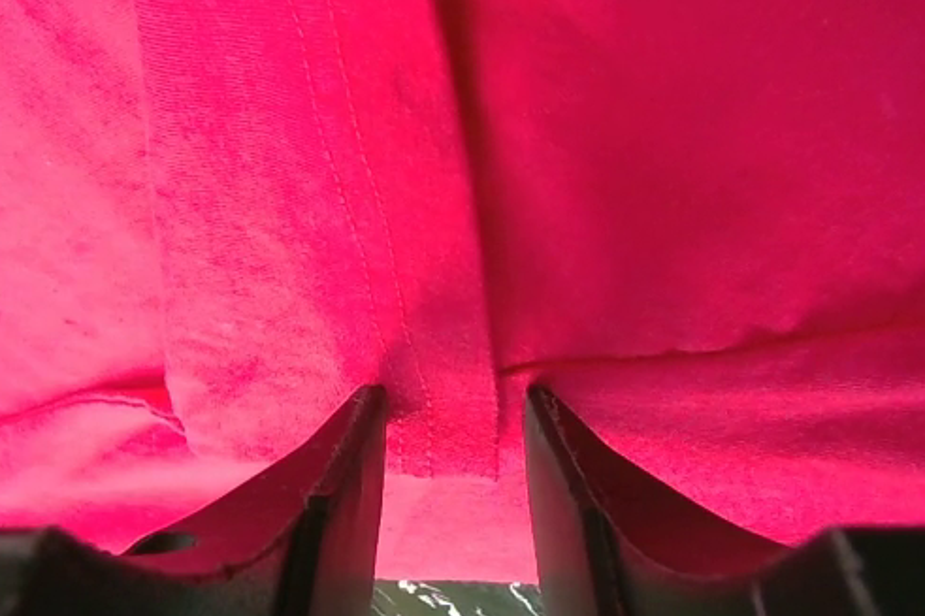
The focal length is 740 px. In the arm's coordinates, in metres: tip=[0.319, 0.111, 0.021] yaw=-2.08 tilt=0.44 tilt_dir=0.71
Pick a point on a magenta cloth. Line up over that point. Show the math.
Magenta cloth: at (234, 136)
Going straight down, the gripper lands at: (452, 405)
Offset right in the picture: about -0.040 m
Offset up in the picture: about 0.052 m
Picture right, in the arm's axes = (cos(yaw), sin(yaw)) = (cos(-2.08), sin(-2.08)) = (-0.487, -0.873)
Picture up, in the arm's axes = (-sin(yaw), cos(yaw)) = (0.873, -0.487)
Move = offset right * picture right + offset up * picture up = -0.040 * (-0.487, -0.873) + 0.052 * (0.873, -0.487) = (0.065, 0.010) m
Goal = tip + move = (0.319, 0.111) + (0.065, 0.010) = (0.384, 0.121) m
Length of the move = sqrt(0.065^2 + 0.010^2) = 0.066 m
Lined up before the move (within 0.02 m)? 0.066 >= 0.02, so no
